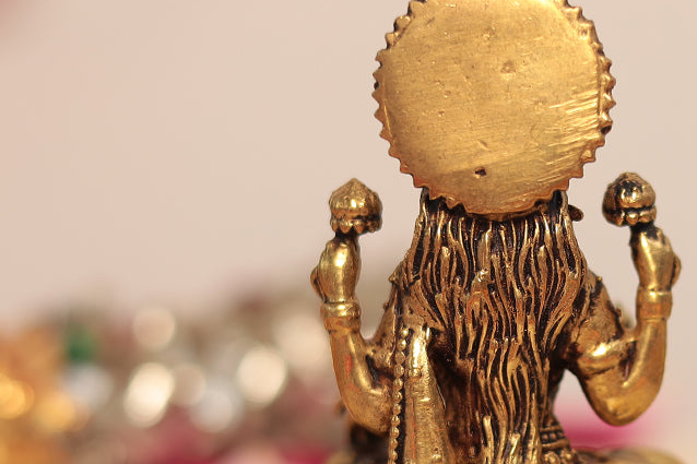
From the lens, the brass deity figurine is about 23.2 centimetres away.
